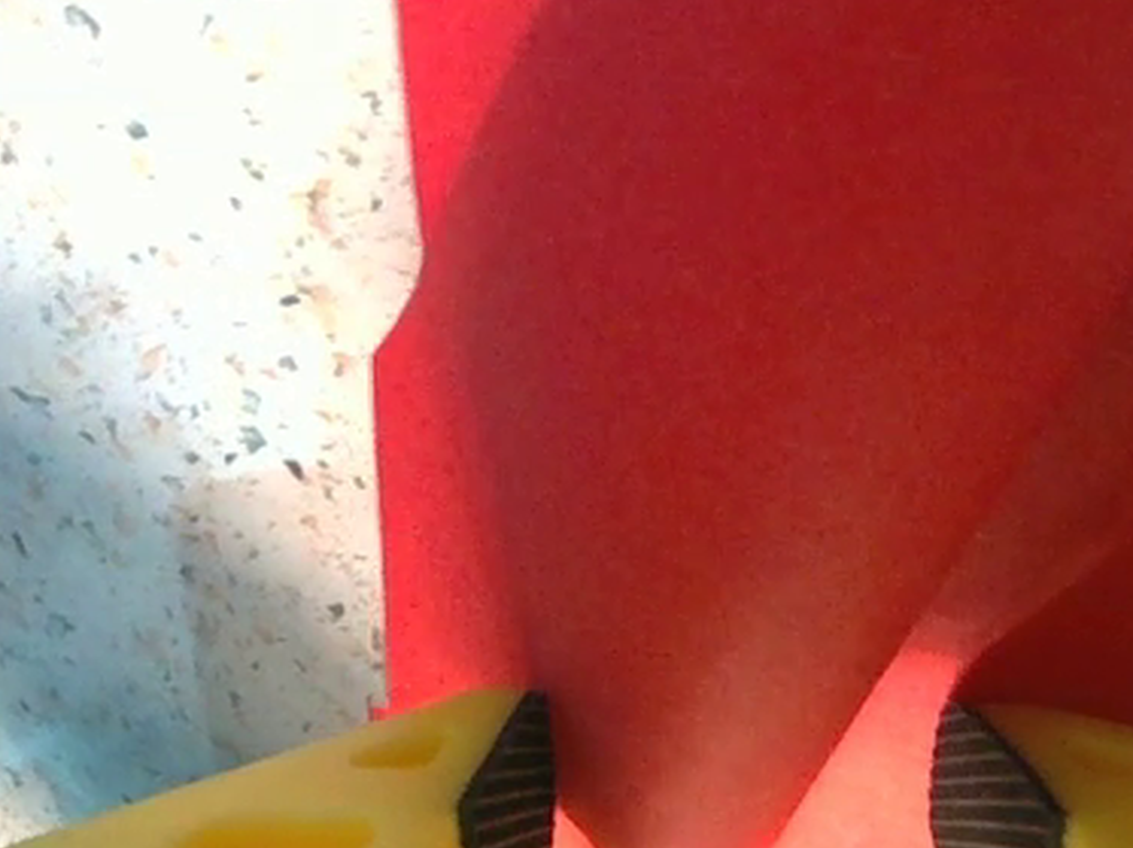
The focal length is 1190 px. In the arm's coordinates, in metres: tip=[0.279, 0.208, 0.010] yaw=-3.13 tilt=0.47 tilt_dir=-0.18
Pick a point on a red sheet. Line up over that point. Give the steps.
Red sheet: pixel (1058, 74)
Going straight down, the gripper lands at: (770, 733)
Gap right in the image ≈ 0.019 m
Gap up in the image ≈ 0.054 m
Image right, in the arm's axes = (cos(yaw), sin(yaw)) = (cos(-3.13), sin(-3.13)) = (-1.000, -0.012)
Image up, in the arm's axes = (-sin(yaw), cos(yaw)) = (0.012, -1.000)
Move = gap right · image right + gap up · image up = 0.019 · (-1.000, -0.012) + 0.054 · (0.012, -1.000) = (-0.018, -0.054) m
Target = tip + move = (0.279, 0.208) + (-0.018, -0.054) = (0.261, 0.154) m
Distance to move = √((-0.018)² + (-0.054)²) = 0.057 m
Lined up before the move (within 0.02 m)? 0.057 ≥ 0.02, so no
